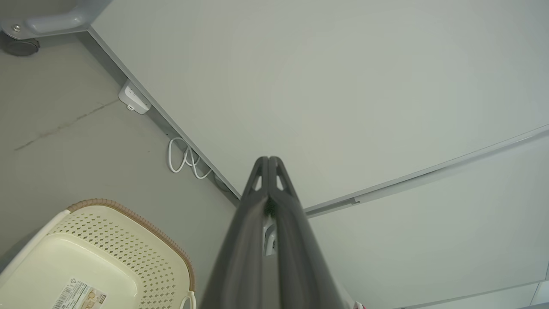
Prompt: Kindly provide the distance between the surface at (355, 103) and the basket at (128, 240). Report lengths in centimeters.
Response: 67.9

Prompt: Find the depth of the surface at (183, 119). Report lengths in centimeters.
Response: 70.0

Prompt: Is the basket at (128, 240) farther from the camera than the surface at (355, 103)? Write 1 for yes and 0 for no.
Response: 0

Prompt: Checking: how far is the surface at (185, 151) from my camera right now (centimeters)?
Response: 81.0

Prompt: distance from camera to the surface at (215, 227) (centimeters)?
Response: 78.7

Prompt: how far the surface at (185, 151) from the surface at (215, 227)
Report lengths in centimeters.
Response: 31.6

